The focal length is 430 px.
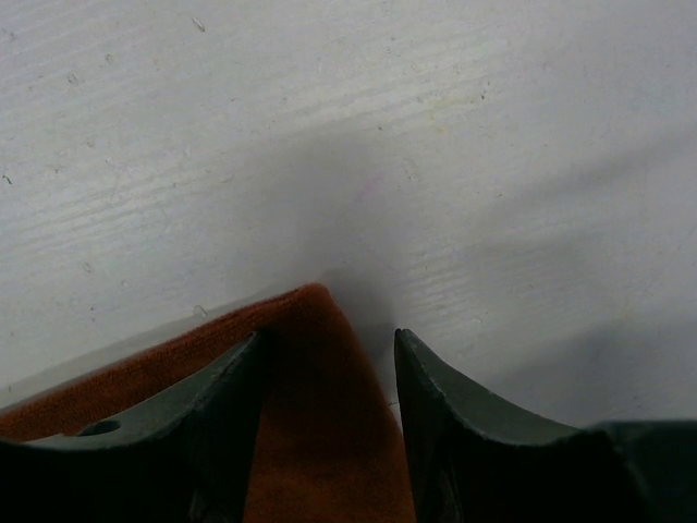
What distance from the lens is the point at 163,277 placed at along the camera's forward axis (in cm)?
14.9

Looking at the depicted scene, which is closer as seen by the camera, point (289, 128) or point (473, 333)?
point (289, 128)

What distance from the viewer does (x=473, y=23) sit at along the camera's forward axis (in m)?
0.134

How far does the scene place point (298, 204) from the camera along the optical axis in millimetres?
145

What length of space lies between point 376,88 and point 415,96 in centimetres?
1.3

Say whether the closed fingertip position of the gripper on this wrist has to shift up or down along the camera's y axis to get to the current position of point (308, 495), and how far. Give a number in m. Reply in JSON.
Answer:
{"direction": "down", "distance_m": 0.064}

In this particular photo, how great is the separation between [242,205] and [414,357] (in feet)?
0.253

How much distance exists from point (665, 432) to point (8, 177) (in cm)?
18.0

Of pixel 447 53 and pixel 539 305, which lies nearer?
pixel 447 53

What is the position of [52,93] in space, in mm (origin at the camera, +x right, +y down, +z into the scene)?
(-96, -55, 133)

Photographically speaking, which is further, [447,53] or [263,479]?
[263,479]

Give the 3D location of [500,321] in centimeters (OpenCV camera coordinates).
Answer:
(5.4, 2.1, 15.9)

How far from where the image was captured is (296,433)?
15.8 centimetres

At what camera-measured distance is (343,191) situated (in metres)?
0.145

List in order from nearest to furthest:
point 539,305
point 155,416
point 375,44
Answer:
1. point 155,416
2. point 375,44
3. point 539,305

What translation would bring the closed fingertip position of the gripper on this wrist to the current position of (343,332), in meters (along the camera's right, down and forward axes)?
(0.004, 0.000, 0.007)

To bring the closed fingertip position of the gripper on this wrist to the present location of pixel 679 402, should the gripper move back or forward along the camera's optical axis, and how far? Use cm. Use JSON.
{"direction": "forward", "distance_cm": 2.3}

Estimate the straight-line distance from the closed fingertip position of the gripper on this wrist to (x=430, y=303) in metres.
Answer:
0.038

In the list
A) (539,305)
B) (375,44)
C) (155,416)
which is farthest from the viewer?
(539,305)

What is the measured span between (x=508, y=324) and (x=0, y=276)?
0.598 ft

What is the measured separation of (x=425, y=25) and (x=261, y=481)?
0.170 m

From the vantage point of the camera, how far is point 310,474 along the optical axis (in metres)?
0.160

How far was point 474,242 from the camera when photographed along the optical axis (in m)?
0.151

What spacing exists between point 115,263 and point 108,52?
6.8 centimetres

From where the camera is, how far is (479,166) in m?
0.145

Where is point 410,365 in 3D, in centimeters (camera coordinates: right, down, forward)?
(1.4, 2.6, 11.2)

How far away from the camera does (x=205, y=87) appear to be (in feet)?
0.443
